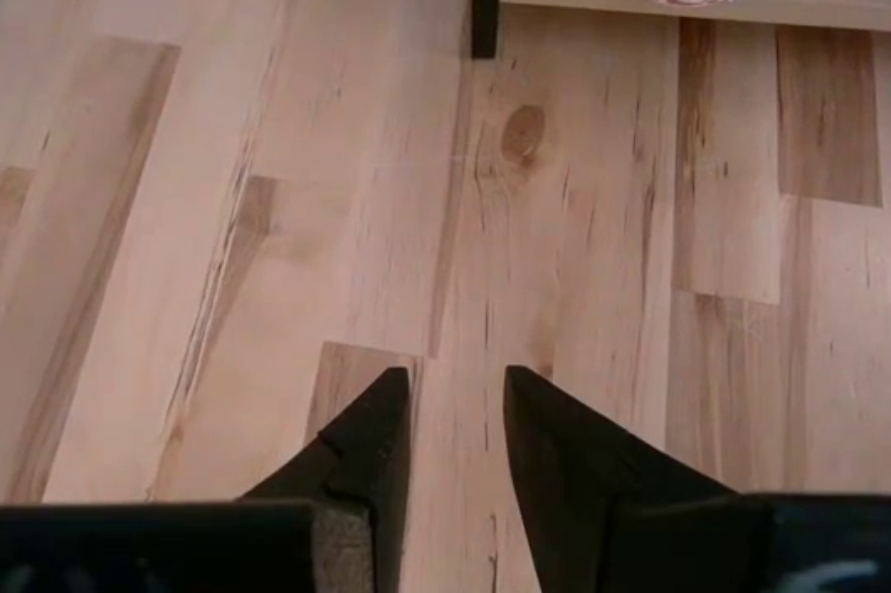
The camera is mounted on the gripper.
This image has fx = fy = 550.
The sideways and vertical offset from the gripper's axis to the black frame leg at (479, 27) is 1in right and 3in up.
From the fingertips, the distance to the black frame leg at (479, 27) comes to 7in.
